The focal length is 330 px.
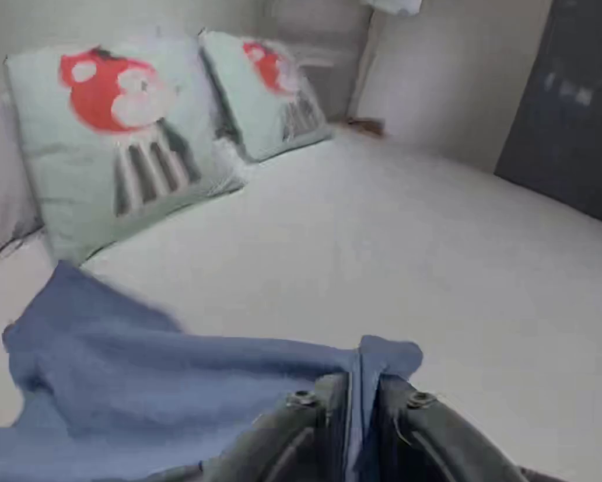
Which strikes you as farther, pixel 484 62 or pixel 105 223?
pixel 484 62

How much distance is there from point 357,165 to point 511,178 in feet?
7.03

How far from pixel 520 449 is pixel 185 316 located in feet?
1.43

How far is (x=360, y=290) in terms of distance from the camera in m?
0.48

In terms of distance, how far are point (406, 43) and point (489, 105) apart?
0.85 metres

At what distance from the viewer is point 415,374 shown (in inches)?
14.24

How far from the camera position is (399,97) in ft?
8.28

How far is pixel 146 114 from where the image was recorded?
0.54 meters

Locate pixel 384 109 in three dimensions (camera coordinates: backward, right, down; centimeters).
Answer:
(-262.7, 68.1, -113.3)

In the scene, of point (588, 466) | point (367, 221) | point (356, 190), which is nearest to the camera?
point (588, 466)

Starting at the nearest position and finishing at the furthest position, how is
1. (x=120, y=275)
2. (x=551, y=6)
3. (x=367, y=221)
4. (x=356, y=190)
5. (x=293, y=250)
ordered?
(x=120, y=275)
(x=293, y=250)
(x=367, y=221)
(x=356, y=190)
(x=551, y=6)

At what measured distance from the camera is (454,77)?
2.23m

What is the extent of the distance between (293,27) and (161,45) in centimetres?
121.6

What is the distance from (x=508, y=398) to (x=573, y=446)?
0.368 ft

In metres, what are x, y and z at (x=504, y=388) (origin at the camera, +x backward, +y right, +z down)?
(-0.340, 0.252, 0.193)

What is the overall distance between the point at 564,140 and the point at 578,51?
76.5 centimetres

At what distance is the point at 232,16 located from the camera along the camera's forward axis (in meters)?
1.10

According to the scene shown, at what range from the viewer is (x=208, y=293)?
45.0 centimetres

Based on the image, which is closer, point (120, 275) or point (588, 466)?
point (588, 466)

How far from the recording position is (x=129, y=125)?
0.52 metres

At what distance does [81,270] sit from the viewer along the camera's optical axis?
0.45 m

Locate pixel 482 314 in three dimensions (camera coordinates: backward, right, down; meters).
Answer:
(-0.455, 0.280, 0.118)

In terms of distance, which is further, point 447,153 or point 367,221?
point 447,153
